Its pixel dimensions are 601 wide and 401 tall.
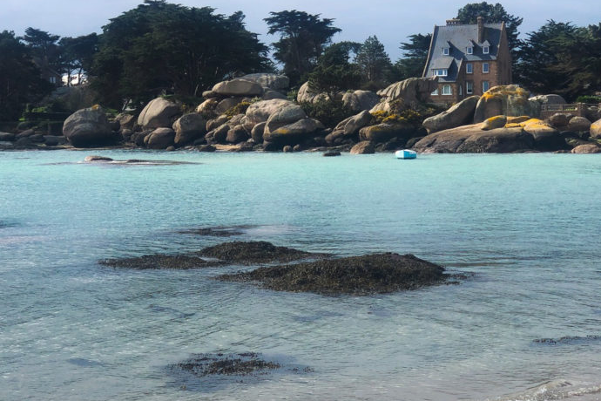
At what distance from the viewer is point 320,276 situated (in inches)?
460

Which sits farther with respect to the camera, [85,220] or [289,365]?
[85,220]

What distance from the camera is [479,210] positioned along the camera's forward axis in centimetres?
2229

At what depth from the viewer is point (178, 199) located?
1071 inches

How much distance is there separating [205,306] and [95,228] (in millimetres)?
9833

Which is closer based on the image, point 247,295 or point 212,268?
point 247,295

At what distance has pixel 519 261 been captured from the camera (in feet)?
45.2

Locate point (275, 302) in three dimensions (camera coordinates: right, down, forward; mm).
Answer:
(-338, 1382, 10606)

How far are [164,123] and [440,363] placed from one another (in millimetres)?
65978

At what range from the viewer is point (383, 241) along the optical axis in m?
16.6

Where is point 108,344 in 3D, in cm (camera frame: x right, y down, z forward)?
(-214, 161, 873)

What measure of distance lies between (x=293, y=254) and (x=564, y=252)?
5192 mm

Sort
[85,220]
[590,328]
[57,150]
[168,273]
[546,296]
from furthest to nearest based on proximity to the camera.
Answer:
[57,150]
[85,220]
[168,273]
[546,296]
[590,328]

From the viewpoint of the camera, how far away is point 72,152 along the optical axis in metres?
67.4

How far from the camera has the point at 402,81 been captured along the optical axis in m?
65.6

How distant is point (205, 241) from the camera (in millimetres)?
16791

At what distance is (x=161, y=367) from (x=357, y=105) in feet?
195

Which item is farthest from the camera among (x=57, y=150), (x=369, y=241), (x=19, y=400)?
(x=57, y=150)

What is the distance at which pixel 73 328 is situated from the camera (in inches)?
374

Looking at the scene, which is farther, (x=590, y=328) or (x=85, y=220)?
(x=85, y=220)

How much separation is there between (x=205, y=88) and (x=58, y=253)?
6576 centimetres

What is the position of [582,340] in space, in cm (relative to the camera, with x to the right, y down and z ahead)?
(305, 151, 838)

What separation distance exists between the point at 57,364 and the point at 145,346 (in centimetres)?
103
